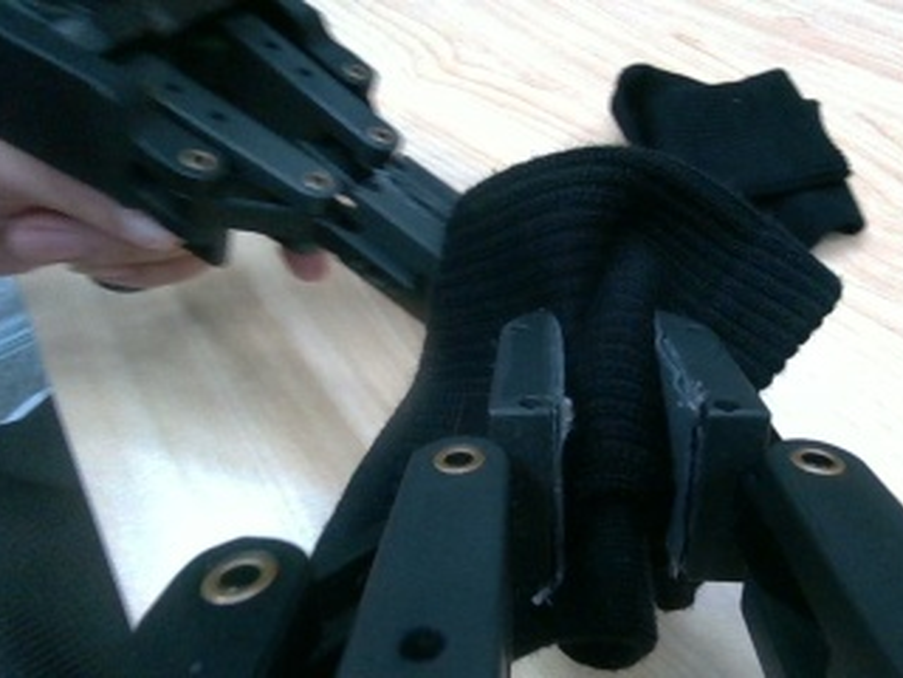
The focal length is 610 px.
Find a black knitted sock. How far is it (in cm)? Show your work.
Location: (737, 128)
Endpoints: (636, 65), (848, 189)
Size in the image = √((848 − 636)² + (189 − 65)²) = 246 px
Physical size ≈ 10.9 cm
Depth = focal length × physical size / size in the image = 610 × 10.9 / 246 = 27.0 cm
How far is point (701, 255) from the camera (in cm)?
9.7
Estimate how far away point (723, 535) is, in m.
0.08
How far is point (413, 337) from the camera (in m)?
0.23
